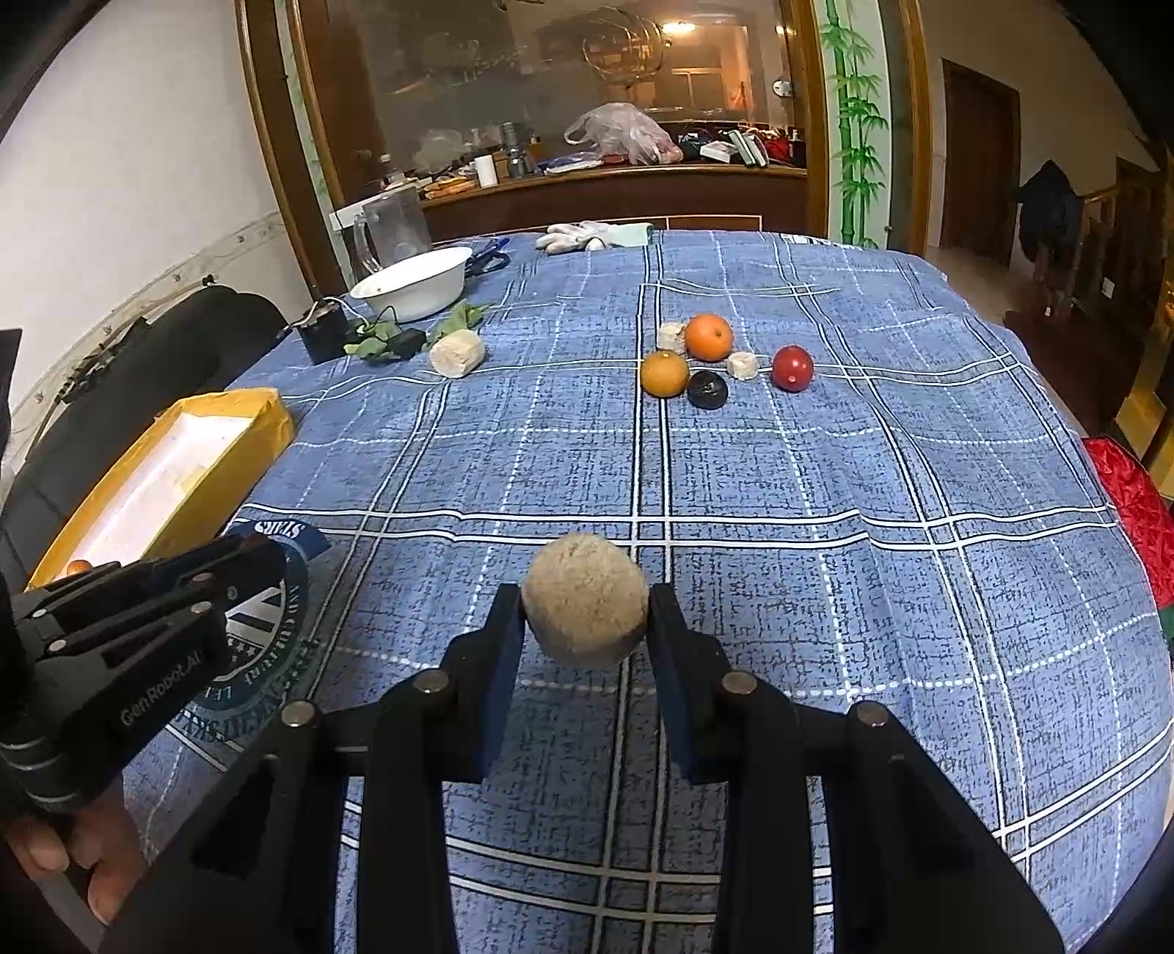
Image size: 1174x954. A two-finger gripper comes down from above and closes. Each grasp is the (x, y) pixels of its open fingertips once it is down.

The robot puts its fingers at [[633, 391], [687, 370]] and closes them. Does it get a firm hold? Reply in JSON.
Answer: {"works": true}

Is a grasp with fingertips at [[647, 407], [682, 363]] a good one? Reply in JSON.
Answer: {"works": true}

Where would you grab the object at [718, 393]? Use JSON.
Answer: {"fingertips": [[666, 417], [696, 360]]}

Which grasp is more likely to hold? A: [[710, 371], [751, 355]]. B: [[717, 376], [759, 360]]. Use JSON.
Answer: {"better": "B", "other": "slips"}

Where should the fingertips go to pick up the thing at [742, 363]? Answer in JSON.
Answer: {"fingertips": [[718, 382], [758, 355]]}

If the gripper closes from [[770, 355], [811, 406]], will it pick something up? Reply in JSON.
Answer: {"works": true}

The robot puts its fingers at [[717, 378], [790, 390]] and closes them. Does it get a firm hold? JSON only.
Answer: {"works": false, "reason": "slips"}

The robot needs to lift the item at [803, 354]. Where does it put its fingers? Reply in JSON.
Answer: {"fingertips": [[755, 371], [826, 385]]}

